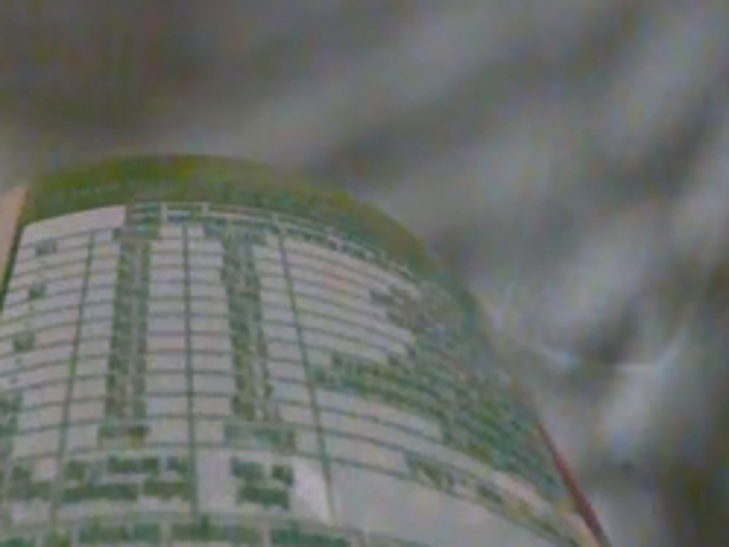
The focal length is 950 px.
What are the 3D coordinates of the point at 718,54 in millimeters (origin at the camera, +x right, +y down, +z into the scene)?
(54, -35, 161)

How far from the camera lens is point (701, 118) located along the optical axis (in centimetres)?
16.3

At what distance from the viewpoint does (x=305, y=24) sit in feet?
0.52

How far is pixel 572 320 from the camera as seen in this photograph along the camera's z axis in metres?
0.17

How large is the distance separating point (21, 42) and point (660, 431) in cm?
12.8

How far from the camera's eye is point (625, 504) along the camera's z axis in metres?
0.18

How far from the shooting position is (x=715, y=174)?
6.49 inches

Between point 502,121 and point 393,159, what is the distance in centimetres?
1.8

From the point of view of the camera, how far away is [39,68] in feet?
0.52

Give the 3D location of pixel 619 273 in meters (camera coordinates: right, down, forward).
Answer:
(0.041, 0.000, 0.168)

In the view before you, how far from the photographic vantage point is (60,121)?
160mm

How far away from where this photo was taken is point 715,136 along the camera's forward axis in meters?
0.16

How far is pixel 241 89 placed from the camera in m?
0.16

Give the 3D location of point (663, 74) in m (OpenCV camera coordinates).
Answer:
(0.046, -0.032, 0.161)

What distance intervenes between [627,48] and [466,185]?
3.3cm
